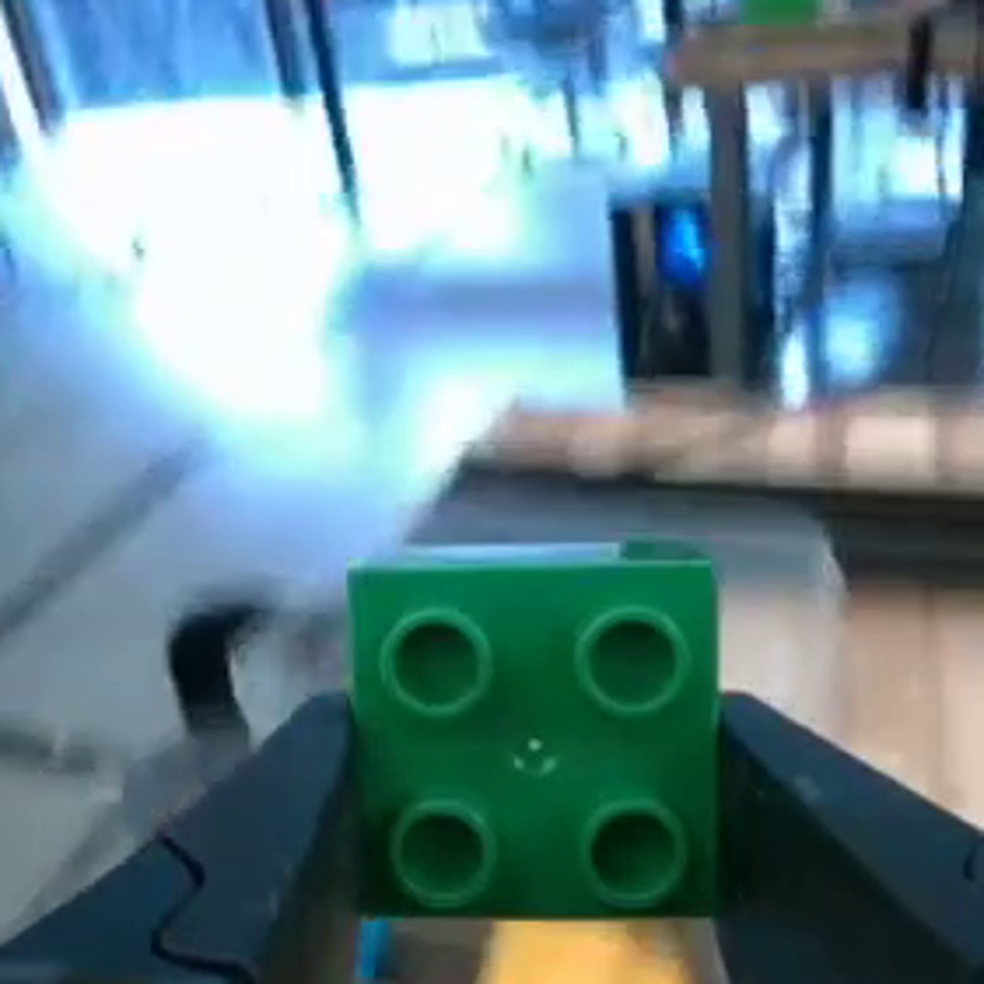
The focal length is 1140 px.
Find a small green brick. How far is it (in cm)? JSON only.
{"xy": [537, 649], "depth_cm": 9.8}
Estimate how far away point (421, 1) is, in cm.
393.5
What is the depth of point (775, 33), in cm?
164.8
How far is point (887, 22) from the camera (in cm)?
155.2
